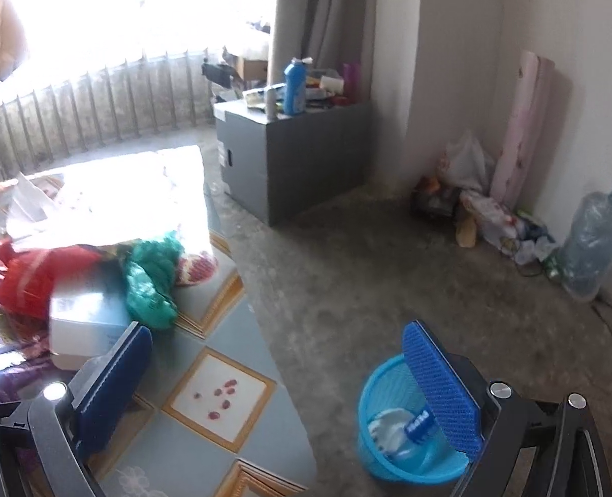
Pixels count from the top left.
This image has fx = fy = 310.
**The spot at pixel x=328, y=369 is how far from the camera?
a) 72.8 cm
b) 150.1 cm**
a)

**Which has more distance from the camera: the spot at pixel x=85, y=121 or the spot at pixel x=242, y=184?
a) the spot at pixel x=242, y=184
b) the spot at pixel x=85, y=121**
b)

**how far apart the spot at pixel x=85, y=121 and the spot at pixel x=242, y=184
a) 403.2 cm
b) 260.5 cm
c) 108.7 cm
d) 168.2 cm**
d)

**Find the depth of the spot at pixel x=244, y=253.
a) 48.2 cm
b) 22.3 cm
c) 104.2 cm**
c)

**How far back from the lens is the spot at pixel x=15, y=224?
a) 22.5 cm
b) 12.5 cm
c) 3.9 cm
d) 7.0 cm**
a)

